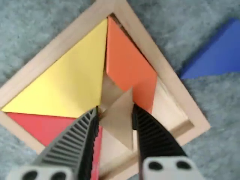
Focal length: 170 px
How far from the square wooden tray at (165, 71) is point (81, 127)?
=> approx. 2.4 in
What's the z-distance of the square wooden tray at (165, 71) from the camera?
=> approx. 4.2 in
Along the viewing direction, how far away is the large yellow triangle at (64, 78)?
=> approx. 4.2 in
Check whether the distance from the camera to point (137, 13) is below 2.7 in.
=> no
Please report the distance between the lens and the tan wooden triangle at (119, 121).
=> approx. 4.5 in
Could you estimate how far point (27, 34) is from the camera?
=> approx. 4.1 in
